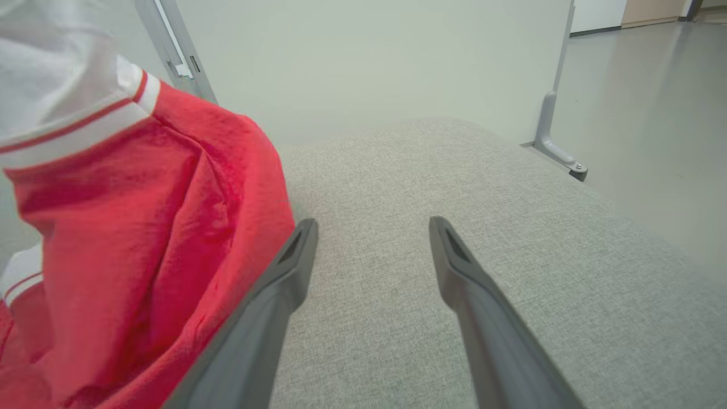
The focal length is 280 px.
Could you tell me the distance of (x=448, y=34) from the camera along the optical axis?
0.680 meters

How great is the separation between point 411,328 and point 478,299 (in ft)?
0.395

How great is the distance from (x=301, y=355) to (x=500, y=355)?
5.74 inches

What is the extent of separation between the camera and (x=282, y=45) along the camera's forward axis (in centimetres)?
60.0

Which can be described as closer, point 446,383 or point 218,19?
point 446,383

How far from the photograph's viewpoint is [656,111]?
167.8 centimetres

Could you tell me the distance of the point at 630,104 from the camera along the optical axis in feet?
5.923

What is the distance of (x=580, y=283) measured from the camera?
7.61 inches

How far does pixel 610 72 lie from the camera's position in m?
2.257

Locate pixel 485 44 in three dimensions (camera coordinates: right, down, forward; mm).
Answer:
(323, -415, 720)

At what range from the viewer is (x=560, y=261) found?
0.209m

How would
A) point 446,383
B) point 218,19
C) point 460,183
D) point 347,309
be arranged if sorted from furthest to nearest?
point 218,19 → point 460,183 → point 347,309 → point 446,383

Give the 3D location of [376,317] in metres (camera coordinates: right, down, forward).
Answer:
(0.010, 0.077, 0.188)

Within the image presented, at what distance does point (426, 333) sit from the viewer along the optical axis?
178 millimetres

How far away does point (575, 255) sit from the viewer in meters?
0.212

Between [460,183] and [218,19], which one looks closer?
[460,183]

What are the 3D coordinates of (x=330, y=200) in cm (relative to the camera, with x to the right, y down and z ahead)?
(-3.3, -0.2, 29.3)

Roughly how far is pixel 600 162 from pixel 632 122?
2.133ft

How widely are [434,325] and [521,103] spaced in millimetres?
902

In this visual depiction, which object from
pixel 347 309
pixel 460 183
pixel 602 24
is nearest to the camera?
pixel 347 309

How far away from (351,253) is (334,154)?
19.0cm

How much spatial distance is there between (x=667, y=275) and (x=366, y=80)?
2.113 feet

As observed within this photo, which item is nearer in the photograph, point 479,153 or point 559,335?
point 559,335
